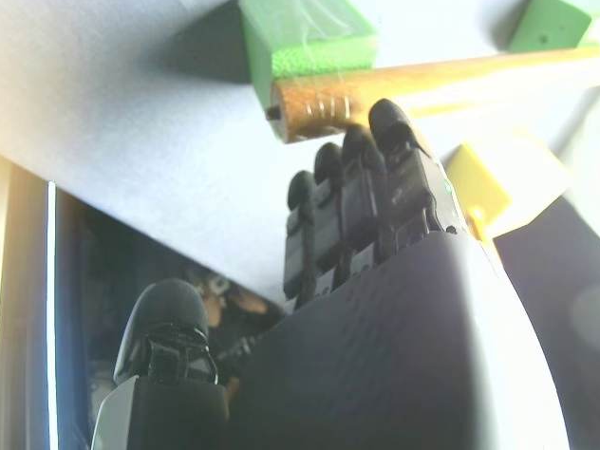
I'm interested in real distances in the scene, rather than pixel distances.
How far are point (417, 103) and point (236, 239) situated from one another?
0.29 m

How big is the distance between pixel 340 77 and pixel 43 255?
0.57m

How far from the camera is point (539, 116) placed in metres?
0.41

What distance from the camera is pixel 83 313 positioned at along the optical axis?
52.9 centimetres

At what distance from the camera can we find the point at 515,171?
0.36 metres

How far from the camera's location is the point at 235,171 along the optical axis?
0.999ft

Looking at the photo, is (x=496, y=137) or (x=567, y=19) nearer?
(x=567, y=19)

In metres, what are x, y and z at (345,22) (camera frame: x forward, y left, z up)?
(0.168, -0.024, 0.107)

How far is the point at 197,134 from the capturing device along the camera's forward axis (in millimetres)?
258

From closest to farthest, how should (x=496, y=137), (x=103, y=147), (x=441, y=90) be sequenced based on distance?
(x=441, y=90) < (x=103, y=147) < (x=496, y=137)

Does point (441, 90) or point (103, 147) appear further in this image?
point (103, 147)

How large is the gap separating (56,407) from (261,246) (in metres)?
0.33

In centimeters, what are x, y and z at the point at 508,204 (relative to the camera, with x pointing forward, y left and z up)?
(34.7, -24.0, 2.4)

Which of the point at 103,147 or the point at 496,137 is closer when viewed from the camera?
the point at 103,147

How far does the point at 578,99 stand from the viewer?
411 mm

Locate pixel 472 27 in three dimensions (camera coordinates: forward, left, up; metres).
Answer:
(0.254, -0.142, 0.164)

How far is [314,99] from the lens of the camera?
15.7 cm

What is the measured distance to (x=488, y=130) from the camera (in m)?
0.39

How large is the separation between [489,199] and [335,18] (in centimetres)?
29.9

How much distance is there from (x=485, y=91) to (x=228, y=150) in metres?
0.20

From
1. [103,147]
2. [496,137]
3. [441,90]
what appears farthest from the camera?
[496,137]

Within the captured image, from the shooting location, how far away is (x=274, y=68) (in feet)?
0.53
